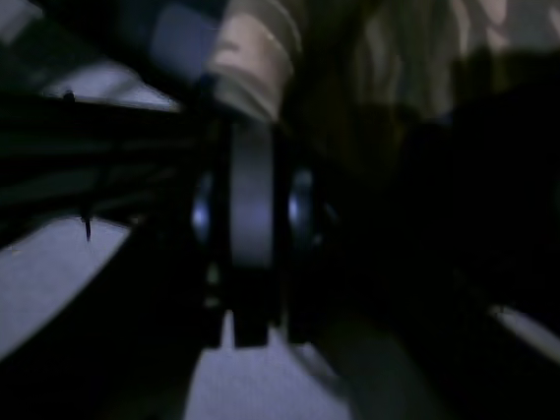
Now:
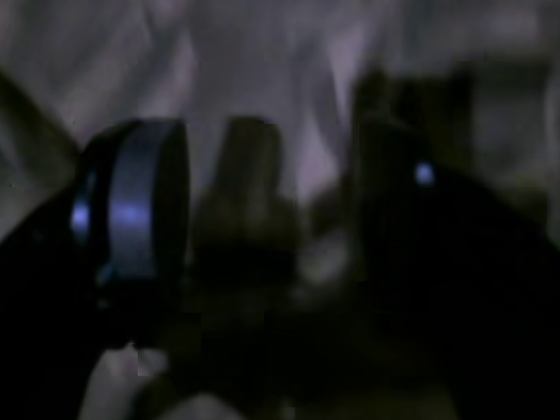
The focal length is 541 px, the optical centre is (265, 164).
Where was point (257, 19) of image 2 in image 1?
out of view
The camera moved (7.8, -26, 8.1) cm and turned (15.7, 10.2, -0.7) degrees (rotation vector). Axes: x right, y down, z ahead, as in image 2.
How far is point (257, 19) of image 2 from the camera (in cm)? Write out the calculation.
In image 1: out of view, so can't triangulate
Depth ≈ 21.4 cm
